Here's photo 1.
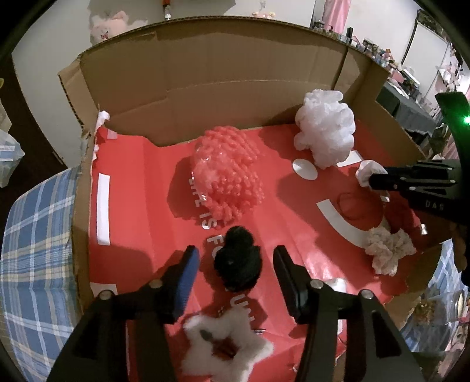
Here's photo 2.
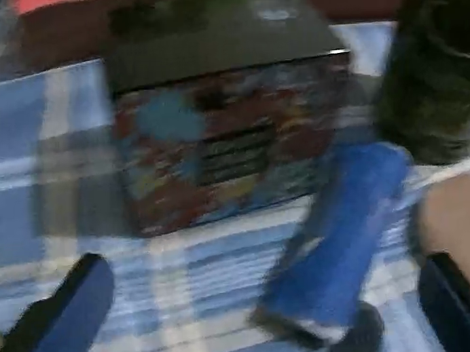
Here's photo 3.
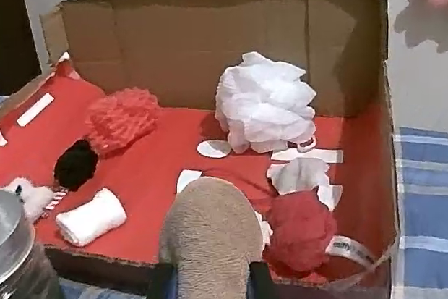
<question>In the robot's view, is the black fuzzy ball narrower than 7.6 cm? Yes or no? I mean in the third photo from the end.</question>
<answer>yes</answer>
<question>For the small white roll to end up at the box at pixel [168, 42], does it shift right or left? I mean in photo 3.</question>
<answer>right</answer>
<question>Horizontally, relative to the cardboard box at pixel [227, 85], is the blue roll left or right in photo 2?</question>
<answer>right</answer>
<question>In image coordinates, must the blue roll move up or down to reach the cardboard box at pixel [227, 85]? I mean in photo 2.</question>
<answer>up</answer>
